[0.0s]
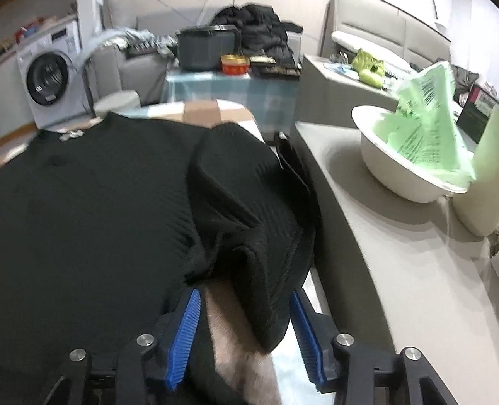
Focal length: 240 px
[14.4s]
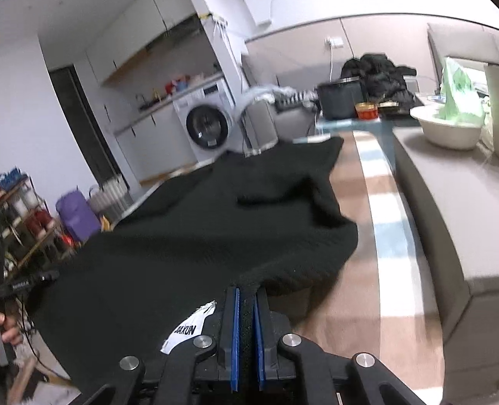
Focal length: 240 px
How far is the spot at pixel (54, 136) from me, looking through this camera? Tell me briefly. Looks like 163.3 centimetres.
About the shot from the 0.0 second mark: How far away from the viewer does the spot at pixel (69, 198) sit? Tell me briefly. 23.6 centimetres.
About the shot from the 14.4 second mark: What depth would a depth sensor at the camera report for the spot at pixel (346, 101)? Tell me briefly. 115.8 centimetres or so.
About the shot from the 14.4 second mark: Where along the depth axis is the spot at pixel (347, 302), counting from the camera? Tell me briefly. 18.5 centimetres or so.
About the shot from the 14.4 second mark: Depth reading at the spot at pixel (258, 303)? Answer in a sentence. It's roughly 10.5 centimetres from the lens.
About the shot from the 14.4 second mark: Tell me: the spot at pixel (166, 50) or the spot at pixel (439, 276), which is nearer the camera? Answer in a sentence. That's the spot at pixel (439, 276).
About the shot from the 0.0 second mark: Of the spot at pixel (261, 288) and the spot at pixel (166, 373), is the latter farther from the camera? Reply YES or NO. NO
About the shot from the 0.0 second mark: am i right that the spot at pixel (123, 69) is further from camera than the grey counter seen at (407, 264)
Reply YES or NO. YES
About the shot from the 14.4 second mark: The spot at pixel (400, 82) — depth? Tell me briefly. Approximately 128.0 centimetres.
